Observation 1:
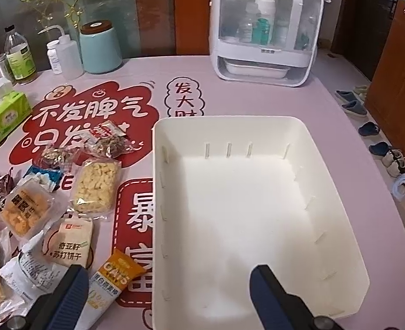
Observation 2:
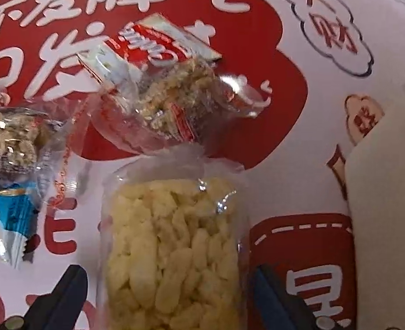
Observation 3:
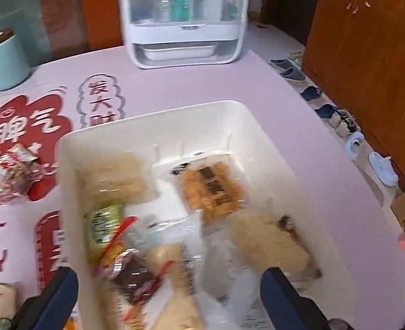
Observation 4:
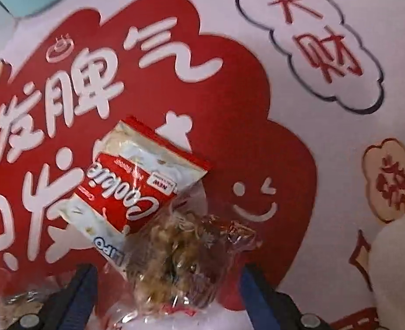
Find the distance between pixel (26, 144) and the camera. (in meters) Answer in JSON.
{"value_m": 0.186}
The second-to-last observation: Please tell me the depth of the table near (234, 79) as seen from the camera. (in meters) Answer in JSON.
{"value_m": 0.558}
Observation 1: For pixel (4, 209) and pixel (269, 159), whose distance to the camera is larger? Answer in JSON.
{"value": "pixel (269, 159)"}
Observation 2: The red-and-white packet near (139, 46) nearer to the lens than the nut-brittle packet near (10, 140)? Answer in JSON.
{"value": false}
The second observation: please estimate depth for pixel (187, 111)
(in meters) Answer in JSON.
{"value_m": 0.129}
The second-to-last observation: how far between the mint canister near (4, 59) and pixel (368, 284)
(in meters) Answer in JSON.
{"value_m": 0.796}
